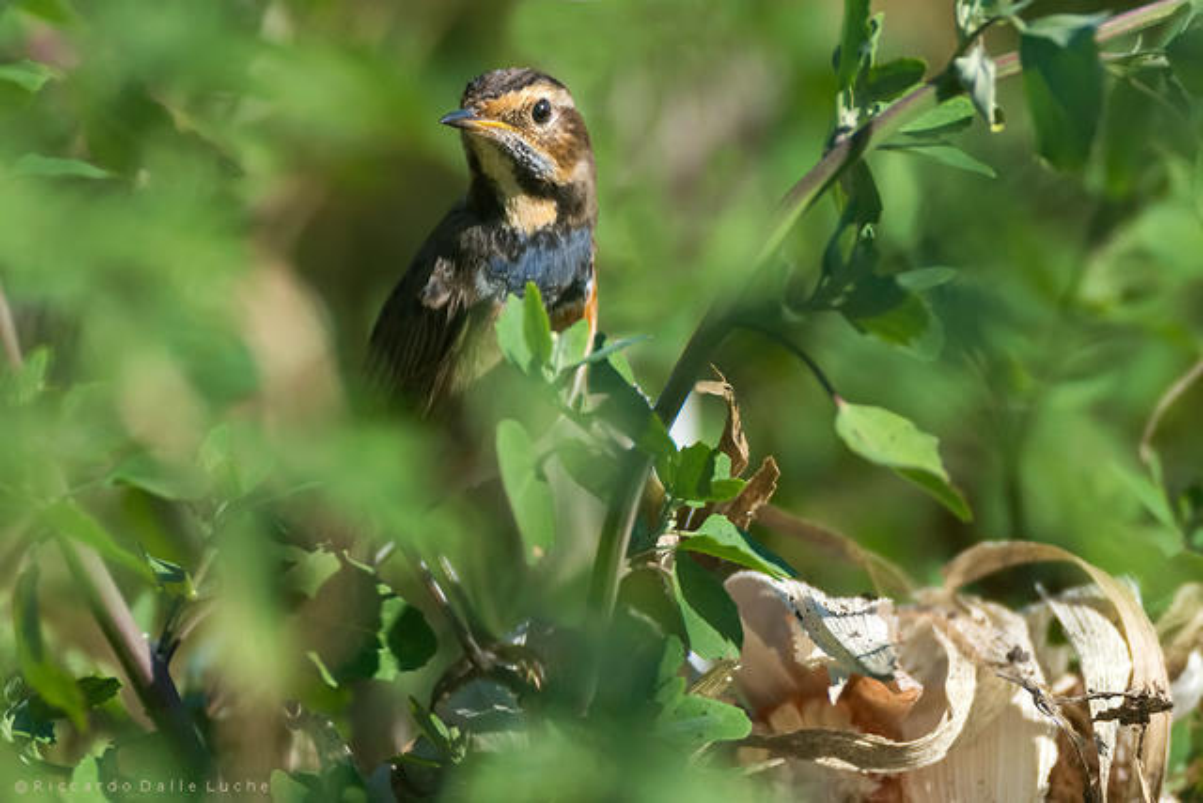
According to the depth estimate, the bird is 21 in from the camera.
